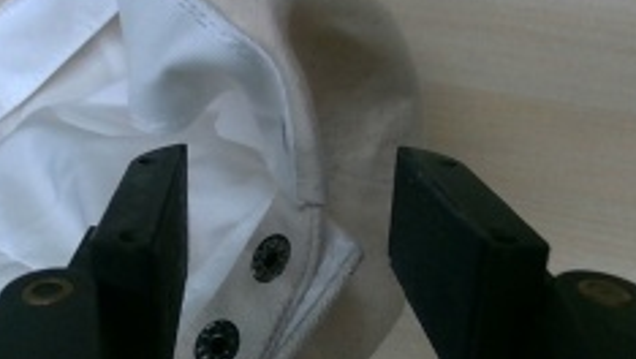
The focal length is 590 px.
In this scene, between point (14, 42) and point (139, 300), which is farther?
point (14, 42)

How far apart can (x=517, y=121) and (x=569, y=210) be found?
3.2 cm

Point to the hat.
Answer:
(74, 129)

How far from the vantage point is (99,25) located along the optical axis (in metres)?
0.20

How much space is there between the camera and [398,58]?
0.623ft

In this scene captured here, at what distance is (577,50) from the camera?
0.19 m

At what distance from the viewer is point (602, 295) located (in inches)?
2.92

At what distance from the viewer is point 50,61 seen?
0.680ft

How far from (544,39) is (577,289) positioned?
13.5 cm

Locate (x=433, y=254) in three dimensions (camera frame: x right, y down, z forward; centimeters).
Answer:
(1.7, 1.1, 9.1)

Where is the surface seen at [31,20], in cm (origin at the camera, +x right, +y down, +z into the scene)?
(-10.7, -6.0, 20.7)

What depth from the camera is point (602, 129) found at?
0.19 meters

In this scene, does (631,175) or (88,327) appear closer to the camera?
(88,327)

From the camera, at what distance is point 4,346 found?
57 millimetres

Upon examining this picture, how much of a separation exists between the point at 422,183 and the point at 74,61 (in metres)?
0.16

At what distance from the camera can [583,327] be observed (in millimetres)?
68

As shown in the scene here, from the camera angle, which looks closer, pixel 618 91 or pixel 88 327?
pixel 88 327
